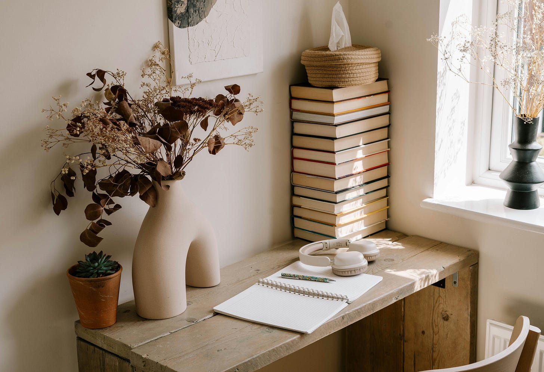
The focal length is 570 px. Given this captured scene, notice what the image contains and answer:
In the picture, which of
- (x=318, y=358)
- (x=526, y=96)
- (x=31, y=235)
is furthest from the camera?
(x=318, y=358)

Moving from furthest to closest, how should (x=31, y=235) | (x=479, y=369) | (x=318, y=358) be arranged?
(x=318, y=358) > (x=31, y=235) > (x=479, y=369)

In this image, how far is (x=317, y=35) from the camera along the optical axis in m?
1.83

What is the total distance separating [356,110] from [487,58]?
1.51 feet

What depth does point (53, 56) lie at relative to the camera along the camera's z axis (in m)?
1.25

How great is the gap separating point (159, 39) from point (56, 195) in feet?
1.50

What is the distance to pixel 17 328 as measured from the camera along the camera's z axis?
1.28 m

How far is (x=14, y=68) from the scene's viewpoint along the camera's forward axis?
1.19 meters

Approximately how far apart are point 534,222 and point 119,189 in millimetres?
1120

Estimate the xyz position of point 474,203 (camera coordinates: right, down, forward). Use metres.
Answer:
(0.63, 0.05, 1.77)

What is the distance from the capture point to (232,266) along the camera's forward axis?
167cm

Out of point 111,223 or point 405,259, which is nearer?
point 111,223

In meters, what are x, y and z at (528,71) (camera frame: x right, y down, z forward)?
(0.72, -0.32, 1.61)

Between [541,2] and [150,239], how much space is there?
130cm

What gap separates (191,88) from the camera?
4.79 ft

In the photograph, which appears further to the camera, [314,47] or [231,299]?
[314,47]

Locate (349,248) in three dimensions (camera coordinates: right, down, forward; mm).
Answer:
(228, 185, 1671)

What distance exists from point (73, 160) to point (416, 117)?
1.07 metres

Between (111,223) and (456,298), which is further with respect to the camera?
(456,298)

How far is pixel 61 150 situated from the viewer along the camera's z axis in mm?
1298

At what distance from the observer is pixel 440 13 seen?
1.68m

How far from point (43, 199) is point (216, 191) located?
0.50 m

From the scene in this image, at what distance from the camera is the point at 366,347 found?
6.97ft
